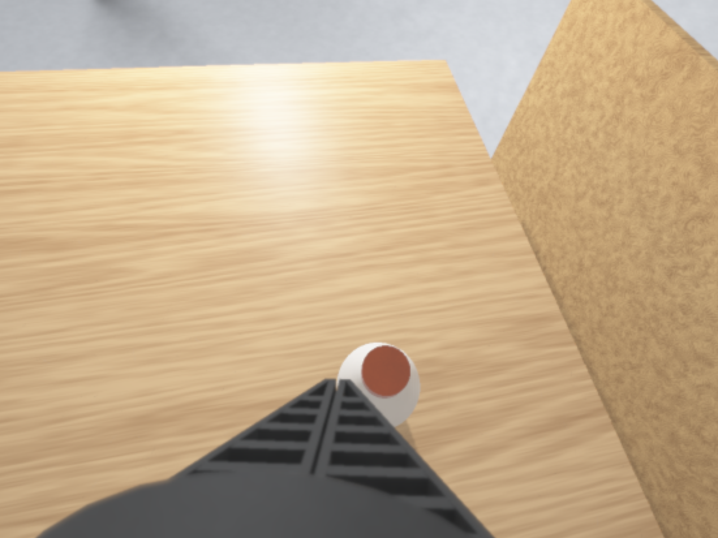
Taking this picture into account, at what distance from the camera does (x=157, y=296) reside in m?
0.41

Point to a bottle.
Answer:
[385,379]

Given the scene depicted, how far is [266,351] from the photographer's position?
0.38m

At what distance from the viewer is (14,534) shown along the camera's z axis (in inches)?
11.89

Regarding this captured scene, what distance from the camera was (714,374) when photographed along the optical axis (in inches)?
17.11

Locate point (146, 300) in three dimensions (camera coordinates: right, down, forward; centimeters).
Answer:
(-26.1, 3.9, 41.0)

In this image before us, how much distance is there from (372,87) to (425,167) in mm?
223

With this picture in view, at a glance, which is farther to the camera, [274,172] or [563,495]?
[274,172]

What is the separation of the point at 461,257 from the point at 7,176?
2.203 feet

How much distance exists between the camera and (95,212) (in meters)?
0.47

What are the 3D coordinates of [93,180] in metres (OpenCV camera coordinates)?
(-0.391, -0.131, 0.497)

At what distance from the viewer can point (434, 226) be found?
473mm

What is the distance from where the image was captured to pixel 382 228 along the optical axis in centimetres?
46.9

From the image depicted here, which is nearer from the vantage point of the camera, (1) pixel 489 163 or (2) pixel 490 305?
(2) pixel 490 305

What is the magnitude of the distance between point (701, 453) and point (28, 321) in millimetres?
953

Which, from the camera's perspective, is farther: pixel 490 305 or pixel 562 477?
pixel 490 305

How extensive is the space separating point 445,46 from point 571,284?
2.07m

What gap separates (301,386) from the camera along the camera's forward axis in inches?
14.33
